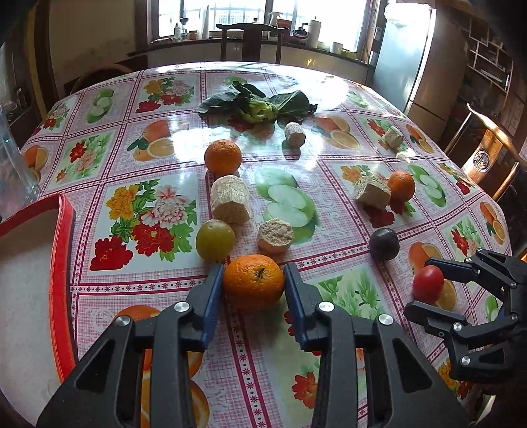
In a left-right mirrored copy of this photo, which side shows the dark fruit located at (383, 241), left or right?
=> left
If the robot grabbed the dark fruit located at (383, 241) when it meant to grab the green fruit located at (214, 236), did it err to the left or right?
=> right
